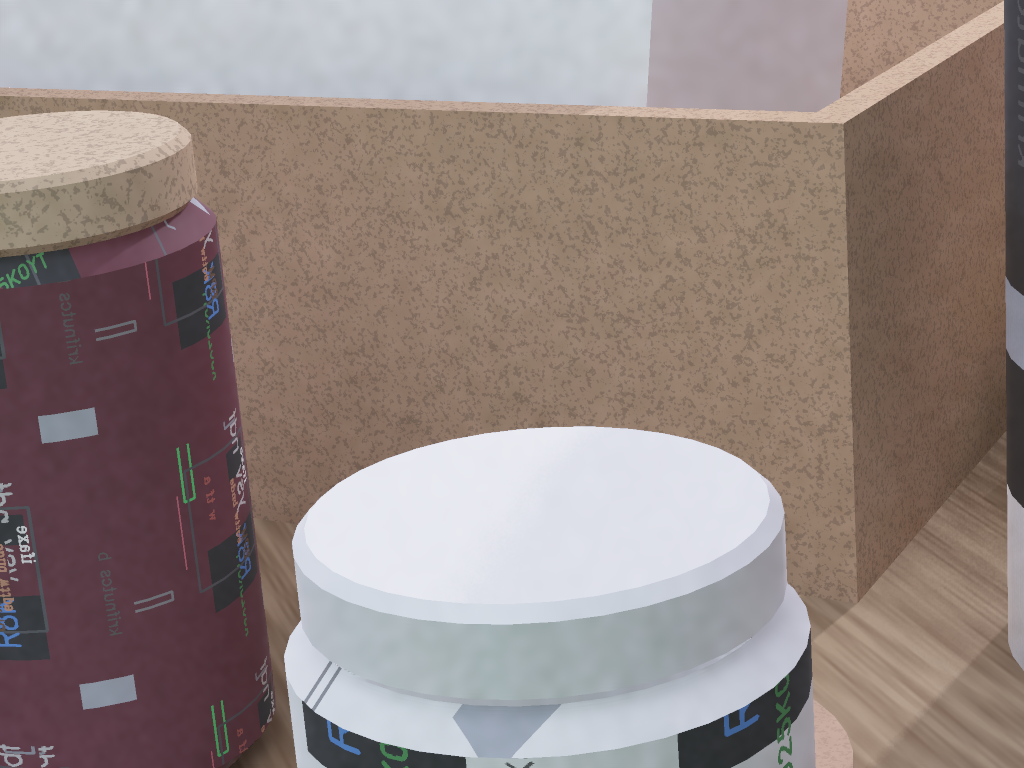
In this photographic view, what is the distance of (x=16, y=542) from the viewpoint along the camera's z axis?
440 millimetres

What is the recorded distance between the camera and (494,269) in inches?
21.98

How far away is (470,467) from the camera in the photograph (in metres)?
0.337

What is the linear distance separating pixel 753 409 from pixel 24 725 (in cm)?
19.1

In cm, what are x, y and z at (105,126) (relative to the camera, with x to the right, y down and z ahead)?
(-8.6, -5.5, 46.6)

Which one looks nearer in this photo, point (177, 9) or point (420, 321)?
point (420, 321)

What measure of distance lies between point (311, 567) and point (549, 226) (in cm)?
25.1

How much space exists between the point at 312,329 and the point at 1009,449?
196mm

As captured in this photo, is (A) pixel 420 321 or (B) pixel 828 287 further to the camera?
(A) pixel 420 321

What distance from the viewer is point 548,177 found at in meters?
0.542

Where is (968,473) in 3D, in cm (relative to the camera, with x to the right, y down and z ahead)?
(12.8, 2.5, 61.3)

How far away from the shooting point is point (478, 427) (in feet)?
1.891

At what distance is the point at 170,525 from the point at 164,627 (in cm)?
2.2

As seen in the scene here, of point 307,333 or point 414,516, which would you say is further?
point 307,333

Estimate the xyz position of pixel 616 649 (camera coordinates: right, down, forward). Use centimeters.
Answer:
(1.4, 3.5, 28.9)

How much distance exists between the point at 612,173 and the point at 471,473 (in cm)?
21.1

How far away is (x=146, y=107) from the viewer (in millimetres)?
595

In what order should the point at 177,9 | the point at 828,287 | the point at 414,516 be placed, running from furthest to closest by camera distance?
1. the point at 177,9
2. the point at 828,287
3. the point at 414,516

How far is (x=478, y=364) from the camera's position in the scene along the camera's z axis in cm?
57.0

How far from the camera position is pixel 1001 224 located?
62.1 centimetres

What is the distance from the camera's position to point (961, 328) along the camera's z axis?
59.5 centimetres

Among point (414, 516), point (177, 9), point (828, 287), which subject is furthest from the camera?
point (177, 9)

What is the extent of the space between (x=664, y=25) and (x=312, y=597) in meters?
0.288
